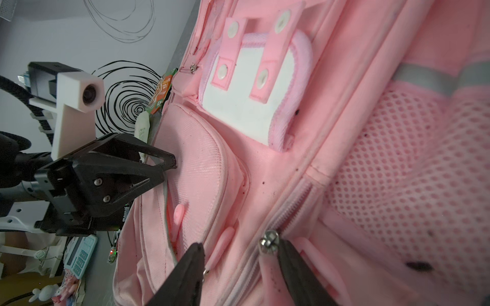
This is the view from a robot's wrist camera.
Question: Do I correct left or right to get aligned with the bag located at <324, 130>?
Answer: right

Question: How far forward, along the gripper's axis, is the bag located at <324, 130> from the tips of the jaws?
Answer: around 1.7 centimeters

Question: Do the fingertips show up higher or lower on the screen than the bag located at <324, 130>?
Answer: lower

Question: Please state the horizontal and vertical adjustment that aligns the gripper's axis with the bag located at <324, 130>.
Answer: right: 4.3 centimeters, up: 5.9 centimeters

